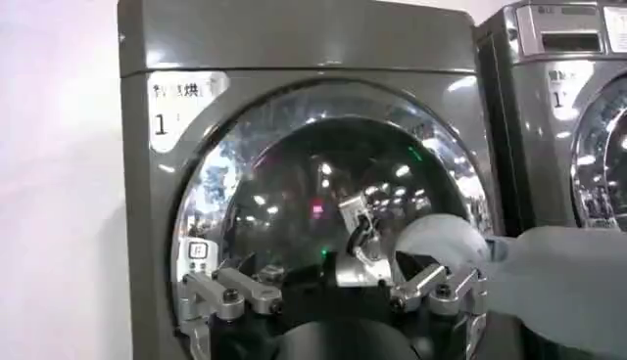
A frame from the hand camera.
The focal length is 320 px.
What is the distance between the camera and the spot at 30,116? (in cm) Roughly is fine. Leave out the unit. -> 124
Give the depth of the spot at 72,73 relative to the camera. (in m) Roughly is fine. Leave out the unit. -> 1.29
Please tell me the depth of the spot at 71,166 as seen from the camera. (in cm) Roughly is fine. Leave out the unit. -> 125
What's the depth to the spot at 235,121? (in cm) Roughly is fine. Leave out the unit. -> 54
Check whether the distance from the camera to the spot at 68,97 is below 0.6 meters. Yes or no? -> No
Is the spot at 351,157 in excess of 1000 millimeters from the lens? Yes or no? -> No
